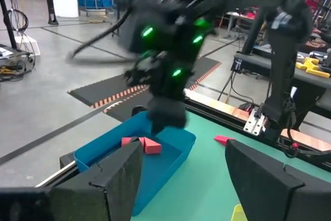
Q: What's the along-axis gap between the gripper tips and the blue bin @ (153, 168) (m)? A rough figure will do.
A: 0.32 m
Q: The blue bin @ (153, 168): does the gripper go up or down in its camera picture to point straight at it?
A: down
Q: If I wanted my jaws lined up with the blue bin @ (153, 168), how far would I slide sideways (m)? A rough figure will do.
A: left by 0.05 m
